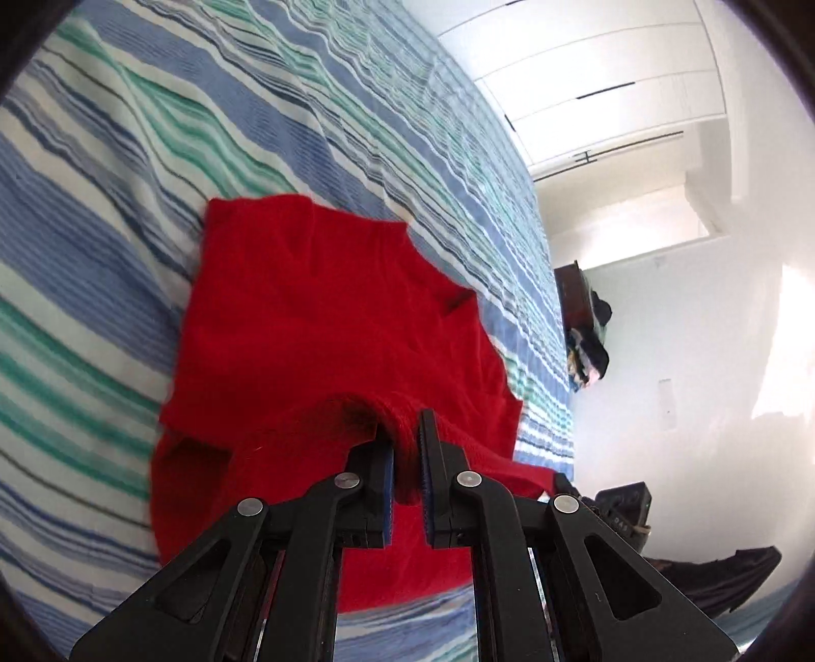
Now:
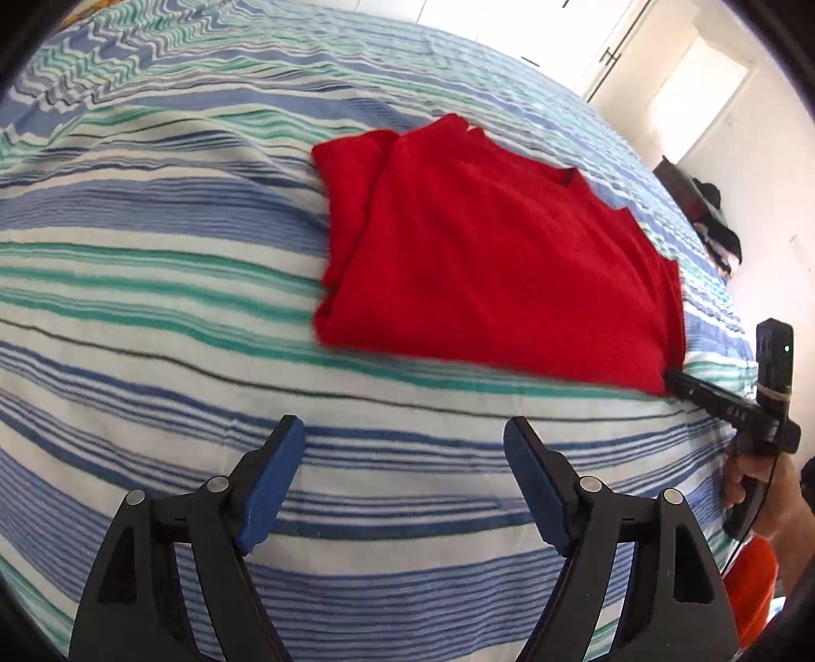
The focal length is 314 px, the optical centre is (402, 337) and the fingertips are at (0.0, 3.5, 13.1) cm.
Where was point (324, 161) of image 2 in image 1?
[215, 226]
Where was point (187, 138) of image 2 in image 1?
[100, 115]
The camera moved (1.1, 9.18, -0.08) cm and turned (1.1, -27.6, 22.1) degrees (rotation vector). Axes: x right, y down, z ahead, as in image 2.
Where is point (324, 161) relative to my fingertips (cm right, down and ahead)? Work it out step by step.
Same point in image 1: (215, 226)
Lens distortion: too large to triangulate
Estimated depth ≈ 17.9 cm
Right of the camera ≈ -5.1 cm
Down from the camera ≈ -11.6 cm
Offset = (right, down, depth) - fingertips = (-5.1, -11.6, 17.9) - (0.0, 3.5, 13.1) = (-5.1, -15.1, 4.8) cm
Between the fingers? no
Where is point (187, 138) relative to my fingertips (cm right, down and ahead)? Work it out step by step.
Same point in image 1: (100, 115)
Lens distortion: too large to triangulate
Estimated depth ≈ 16.4 cm
Right of the camera ≈ -16.8 cm
Down from the camera ≈ -15.5 cm
Offset = (right, down, depth) - fingertips = (-16.8, -15.5, 16.4) - (0.0, 3.5, 13.1) = (-16.8, -19.0, 3.3) cm
Between the fingers? no
